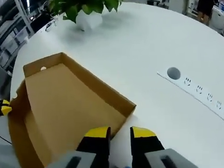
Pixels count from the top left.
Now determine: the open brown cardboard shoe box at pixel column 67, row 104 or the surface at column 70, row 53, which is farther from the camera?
surface at column 70, row 53
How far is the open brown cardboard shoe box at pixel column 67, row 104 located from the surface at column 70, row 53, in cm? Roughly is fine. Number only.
26
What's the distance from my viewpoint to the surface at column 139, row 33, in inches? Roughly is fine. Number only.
14
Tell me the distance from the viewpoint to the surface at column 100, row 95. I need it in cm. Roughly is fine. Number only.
23
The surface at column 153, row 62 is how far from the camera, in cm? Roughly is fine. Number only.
26
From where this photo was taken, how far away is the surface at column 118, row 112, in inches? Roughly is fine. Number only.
8
